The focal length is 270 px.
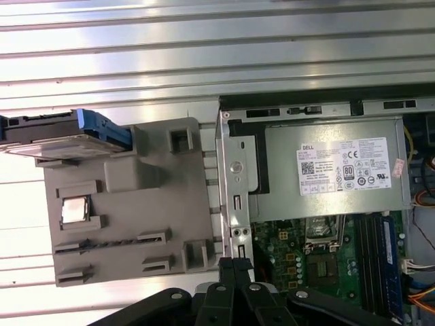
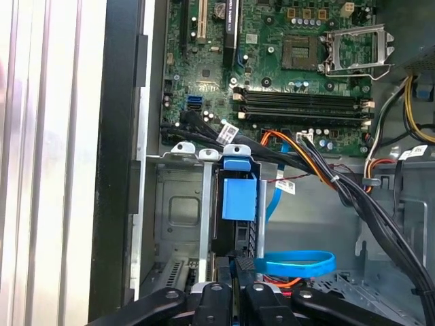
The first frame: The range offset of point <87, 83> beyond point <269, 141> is 0.158 meters.
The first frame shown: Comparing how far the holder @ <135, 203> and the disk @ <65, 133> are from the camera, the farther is the holder.
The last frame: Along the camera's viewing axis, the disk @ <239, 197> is 0.171 meters out.
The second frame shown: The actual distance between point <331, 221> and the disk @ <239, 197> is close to 0.210 meters.
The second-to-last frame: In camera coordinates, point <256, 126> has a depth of 0.211 meters.
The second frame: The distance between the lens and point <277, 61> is 0.316 meters.
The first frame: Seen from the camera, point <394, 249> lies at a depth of 0.333 meters.
